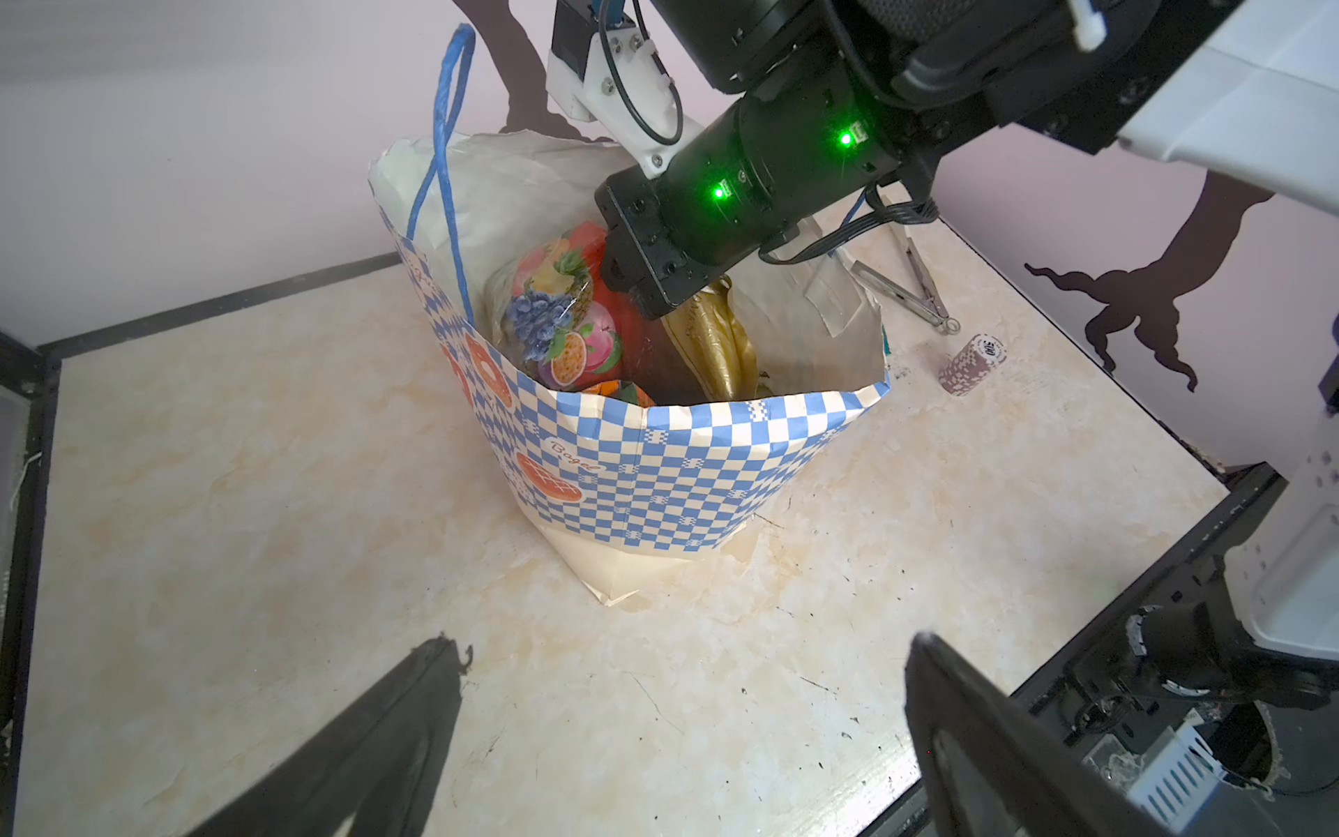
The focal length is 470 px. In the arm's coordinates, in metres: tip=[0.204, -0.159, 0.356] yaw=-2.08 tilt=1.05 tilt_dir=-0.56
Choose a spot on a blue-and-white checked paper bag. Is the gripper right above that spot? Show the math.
Blue-and-white checked paper bag: at (653, 480)
Going straight down, the gripper lands at: (641, 713)
Gap right in the picture ≈ 0.000 m
Gap up in the picture ≈ 0.097 m
Picture right, in the arm's axes = (cos(yaw), sin(yaw)) = (cos(-2.08), sin(-2.08)) = (-0.487, -0.873)
Picture up, in the arm's axes = (-sin(yaw), cos(yaw)) = (0.873, -0.487)
Move = gap right × picture right + gap up × picture up = 0.000 × (-0.487, -0.873) + 0.097 × (0.873, -0.487) = (0.085, -0.047) m
Goal = tip + move = (0.204, -0.159) + (0.085, -0.047) = (0.289, -0.206) m
Length of the move = √(0.085² + (-0.047)²) = 0.097 m
Lined up (within 0.02 m)? 0.097 ≥ 0.02, so no
